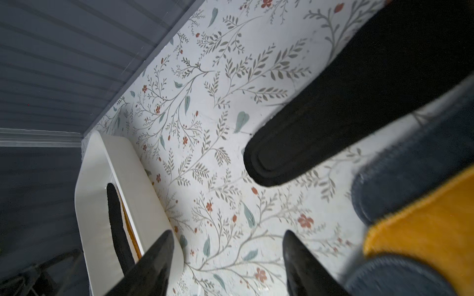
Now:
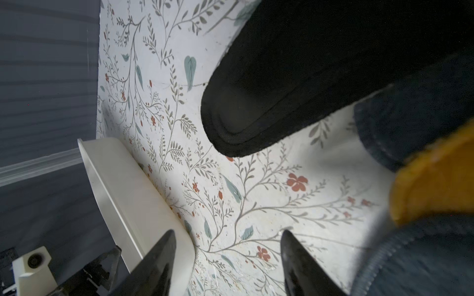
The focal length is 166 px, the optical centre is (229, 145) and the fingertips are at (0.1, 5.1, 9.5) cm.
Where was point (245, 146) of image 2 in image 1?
[274, 180]
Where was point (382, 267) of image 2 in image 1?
[354, 286]
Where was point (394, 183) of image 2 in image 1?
[367, 233]
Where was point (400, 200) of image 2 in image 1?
[369, 244]
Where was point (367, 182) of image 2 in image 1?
[351, 230]
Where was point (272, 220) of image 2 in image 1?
[278, 247]
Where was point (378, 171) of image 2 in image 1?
[359, 224]
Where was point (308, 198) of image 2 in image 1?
[311, 234]
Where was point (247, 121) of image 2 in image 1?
[279, 162]
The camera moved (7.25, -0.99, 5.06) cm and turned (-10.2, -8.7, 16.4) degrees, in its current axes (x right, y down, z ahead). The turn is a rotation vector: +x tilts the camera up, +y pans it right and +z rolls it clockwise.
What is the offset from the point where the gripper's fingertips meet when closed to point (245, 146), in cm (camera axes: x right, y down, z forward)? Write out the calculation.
Same point in image 1: (274, 180)
Lens distortion: small
Without the rotation = (274, 180) rotated by (10.2, 8.7, -16.4) degrees = (306, 133)
Shift in x = 306 - 245 = 61 px
Pixels from centre = 306 - 229 = 77 px
Depth = (focal length · move right - pixels from centre · move ahead) / shift = (166 · 7.25 - 77 · 5.06) / 61 = (1203.5 - 389.62) / 61 = 813.88 / 61 = 13.3 cm
Right of the camera = (x - centre x) · depth / focal length = (245 - 229) · 13.3 / 166 = 1.3 cm
Down from the camera = (y - centre y) · depth / focal length = (146 - 145) · 13.3 / 166 = 0.1 cm
From the fingertips = (right, down, depth) - fingertips = (1.3, 0.1, 13.3) - (0.1, 5.1, 9.5) = (1.2, -5.0, 3.8) cm
Would the fingertips close on that exact spot? no
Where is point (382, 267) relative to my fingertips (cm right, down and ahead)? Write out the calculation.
Same point in image 1: (354, 286)
Lens distortion: small, but non-square pixels can throw off triangulation
Depth by eye ≈ 8.7 cm
Right of the camera ≈ 8.0 cm
Down from the camera ≈ 6.0 cm
From the fingertips = (right, down, depth) - fingertips = (8.0, 6.0, 8.7) - (0.1, 5.1, 9.5) = (7.9, 0.9, -0.8) cm
Would the fingertips close on that exact spot? no
